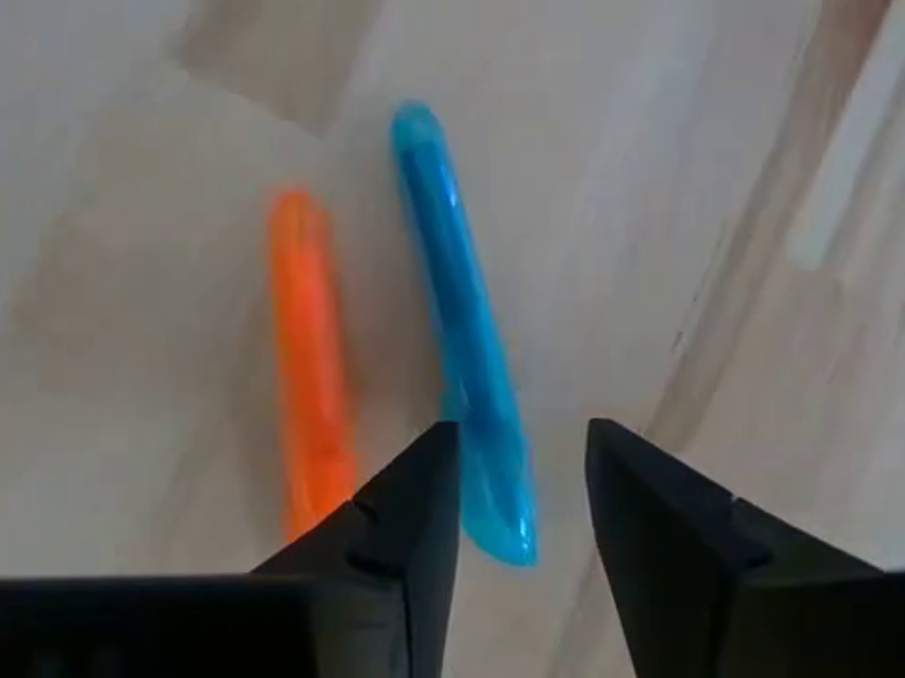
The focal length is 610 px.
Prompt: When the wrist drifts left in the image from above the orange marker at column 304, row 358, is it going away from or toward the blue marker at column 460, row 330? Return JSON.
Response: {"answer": "away from"}

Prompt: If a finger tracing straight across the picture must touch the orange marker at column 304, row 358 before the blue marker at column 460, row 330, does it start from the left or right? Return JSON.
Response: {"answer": "left"}

